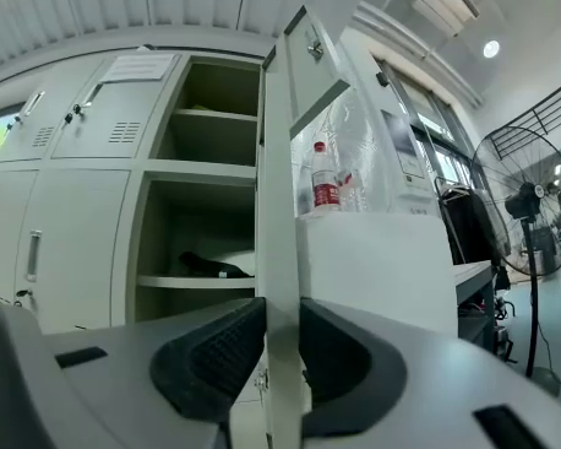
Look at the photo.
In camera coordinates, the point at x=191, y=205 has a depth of 24 inches.
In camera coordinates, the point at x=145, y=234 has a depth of 15 inches.
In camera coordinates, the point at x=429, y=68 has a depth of 106 inches.
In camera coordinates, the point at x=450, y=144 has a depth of 94 inches.
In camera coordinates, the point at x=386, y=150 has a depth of 49 inches.
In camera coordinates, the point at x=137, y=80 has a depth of 14 inches.
